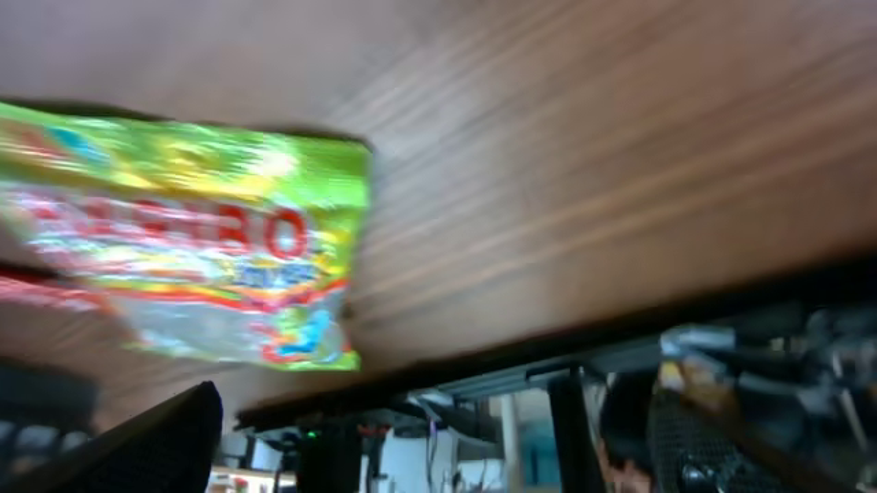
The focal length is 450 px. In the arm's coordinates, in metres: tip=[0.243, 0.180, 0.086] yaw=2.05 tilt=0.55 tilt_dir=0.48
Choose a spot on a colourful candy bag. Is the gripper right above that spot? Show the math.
Colourful candy bag: at (196, 218)
Where the gripper would land: (436, 107)
Gap right in the picture ≈ -0.090 m
Gap up in the picture ≈ -0.034 m
Picture right, in the arm's axes = (cos(yaw), sin(yaw)) = (cos(2.05), sin(2.05)) = (-0.461, 0.887)
Picture up, in the arm's axes = (-sin(yaw), cos(yaw)) = (-0.887, -0.461)
Move = gap right × picture right + gap up × picture up = -0.090 × (-0.461, 0.887) + (-0.034) × (-0.887, -0.461) = (0.072, -0.064) m
New position = tip + move = (0.243, 0.180) + (0.072, -0.064) = (0.315, 0.116) m
Distance to move = √(0.072² + (-0.064)²) = 0.096 m
Lined up (within 0.02 m)? 0.096 ≥ 0.02, so no
